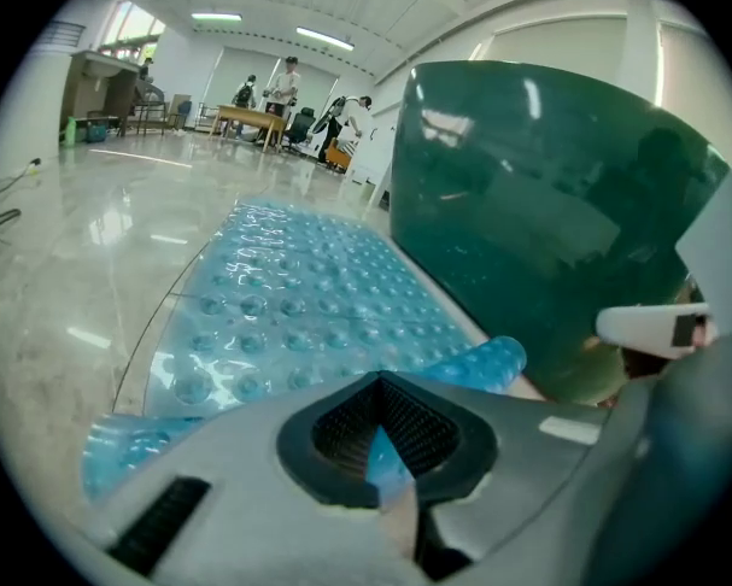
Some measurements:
(1) Find the distance between the point at <303, 241> and the camera. Round it. Answer in a sentence.
Solution: The estimated depth of the point at <303, 241> from the camera is 12 inches.
(2) Give me the direct distance from the point at <337, 285> to the point at <376, 192>. Round it. Answer in a sentence.
Solution: The distance of the point at <337, 285> from the point at <376, 192> is about 39 inches.
(3) Looking at this photo, would you say the point at <334, 142> is nearer to the camera than the point at <376, 192>? Reply YES or NO.
Solution: NO
